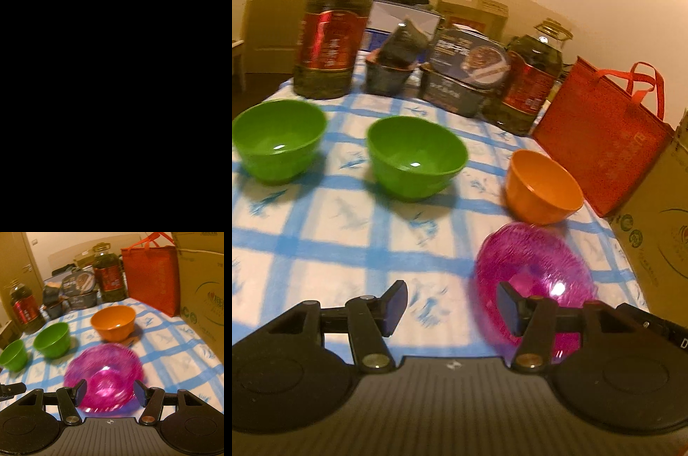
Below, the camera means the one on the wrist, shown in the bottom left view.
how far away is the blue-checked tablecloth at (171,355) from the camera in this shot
Around 336 millimetres
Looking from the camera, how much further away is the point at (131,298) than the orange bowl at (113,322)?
Around 226 millimetres
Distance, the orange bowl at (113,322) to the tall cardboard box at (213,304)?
Around 347 millimetres
